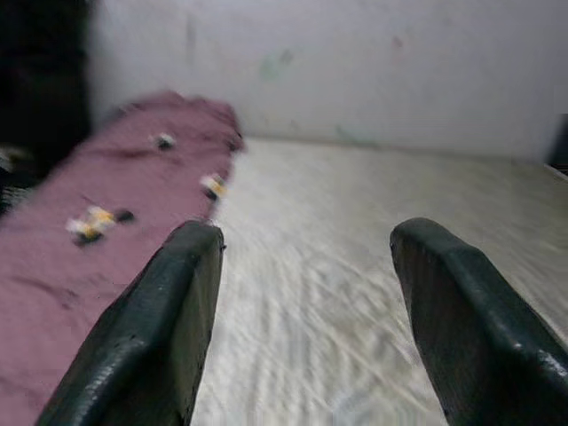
Who's closer to the camera, the surface at (79, 329) or the surface at (166, 155)? Answer: the surface at (79, 329)
What's the depth of the surface at (382, 210) in this frame? Answer: about 38.8 inches
In this photo, does the surface at (344, 230) lie less than 90 inches from the point the shot was taken from? Write 1 for yes and 0 for no. Answer: 1
Tell me how far it is between the surface at (79, 329) and the surface at (169, 167). Answer: about 22.7 inches
Now find how far the surface at (81, 163) is from the surface at (344, 230). Answer: about 29.2 inches
Please report the distance between the lens and the surface at (523, 237). Answer: about 36.8 inches
Find the depth of the surface at (81, 163). Answer: about 39.6 inches
